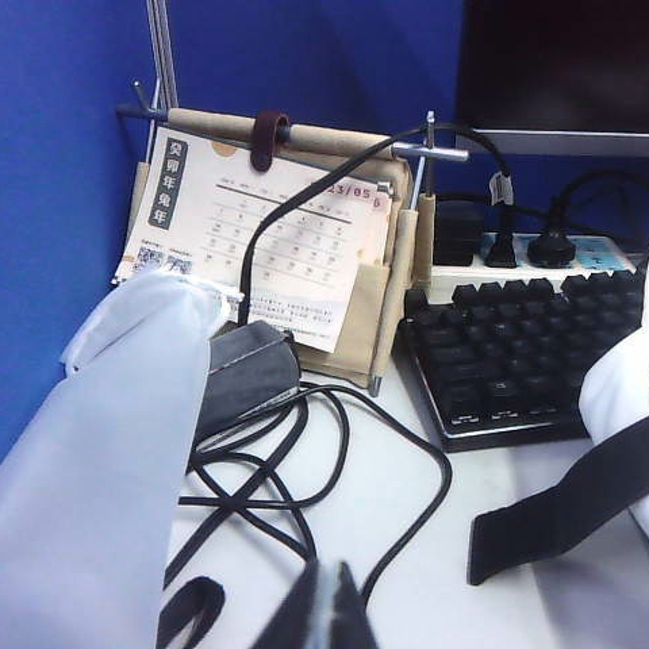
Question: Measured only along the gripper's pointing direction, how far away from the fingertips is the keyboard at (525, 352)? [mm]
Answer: 262 millimetres

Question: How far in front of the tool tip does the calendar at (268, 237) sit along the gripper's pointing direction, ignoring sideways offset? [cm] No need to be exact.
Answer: 31 centimetres

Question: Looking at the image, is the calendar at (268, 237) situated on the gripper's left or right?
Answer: left

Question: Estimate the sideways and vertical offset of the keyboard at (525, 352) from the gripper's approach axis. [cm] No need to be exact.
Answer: right: 9 centimetres, down: 12 centimetres

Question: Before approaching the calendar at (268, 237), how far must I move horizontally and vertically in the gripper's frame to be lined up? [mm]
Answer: left: 72 millimetres, down: 65 millimetres

